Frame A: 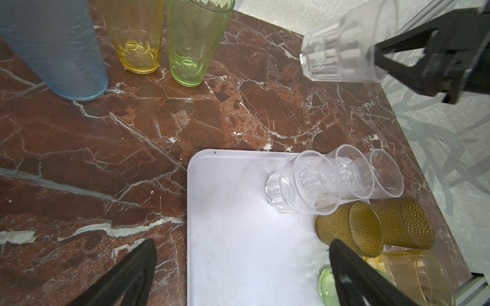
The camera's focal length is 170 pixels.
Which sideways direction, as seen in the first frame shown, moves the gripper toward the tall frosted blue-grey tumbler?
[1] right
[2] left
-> 2
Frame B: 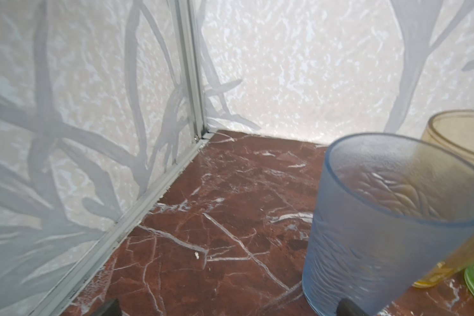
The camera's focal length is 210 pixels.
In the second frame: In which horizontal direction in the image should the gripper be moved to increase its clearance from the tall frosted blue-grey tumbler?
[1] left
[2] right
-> 1
